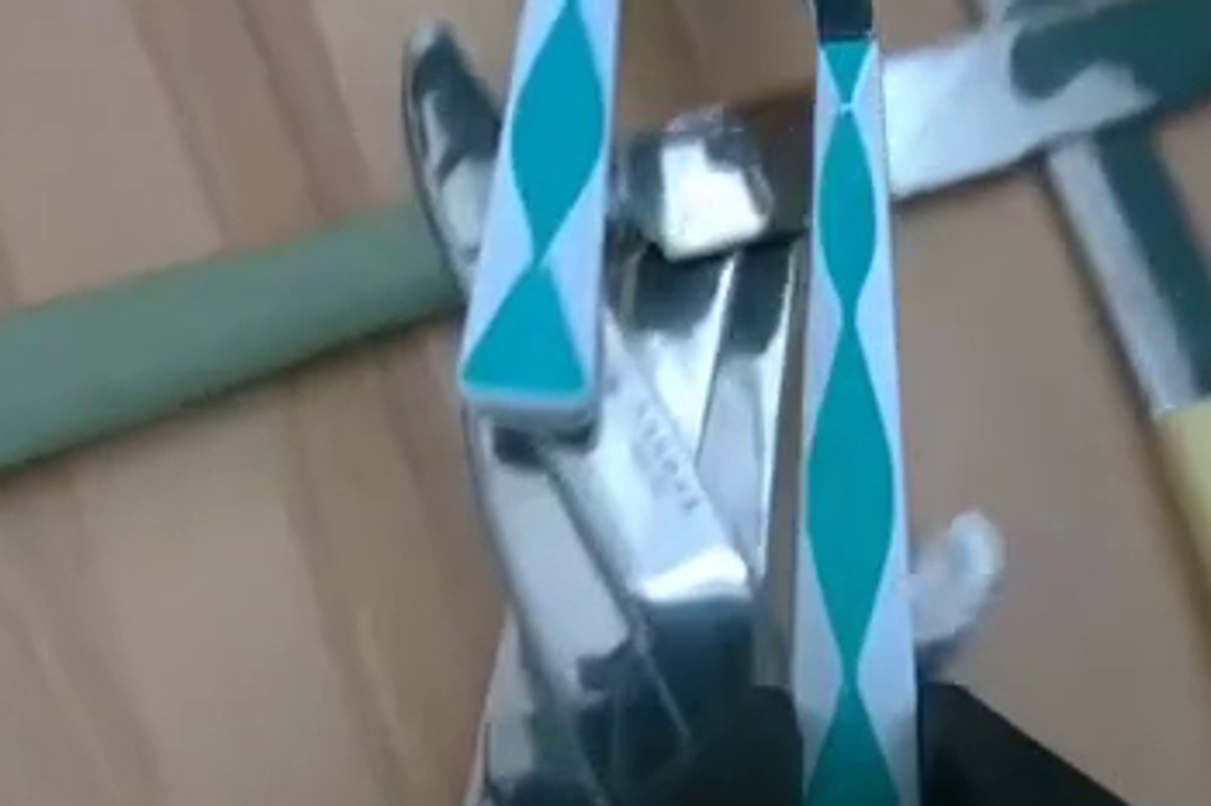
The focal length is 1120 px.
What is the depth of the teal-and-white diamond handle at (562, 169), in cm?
12.2
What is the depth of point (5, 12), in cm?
14.4
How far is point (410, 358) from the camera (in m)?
0.14
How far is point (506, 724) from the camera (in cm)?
13.1
